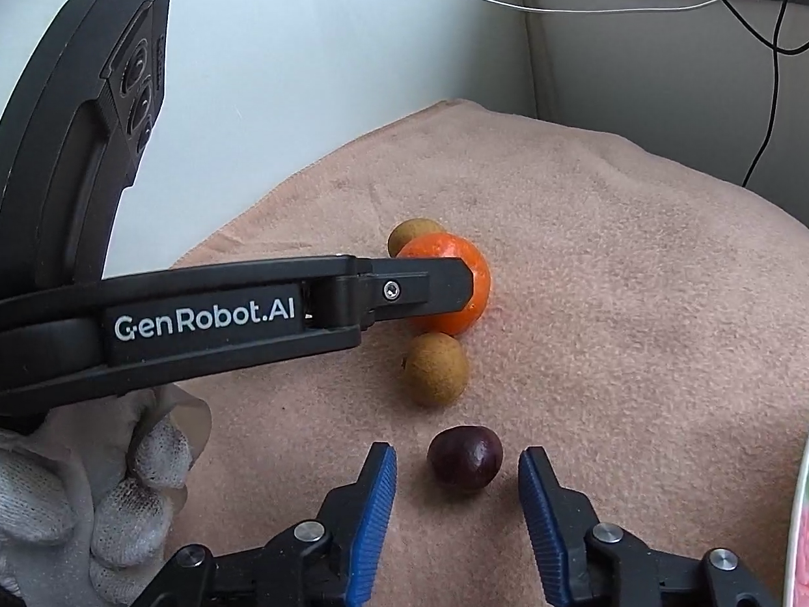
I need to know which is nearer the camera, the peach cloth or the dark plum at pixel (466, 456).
Checking the peach cloth against the dark plum at pixel (466, 456), the one with less depth is the dark plum.

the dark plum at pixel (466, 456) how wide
The physical width of the dark plum at pixel (466, 456) comes out to 2.3 cm.

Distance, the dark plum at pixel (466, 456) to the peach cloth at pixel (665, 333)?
The peach cloth at pixel (665, 333) lies at a distance from the dark plum at pixel (466, 456) of about 9.4 cm.

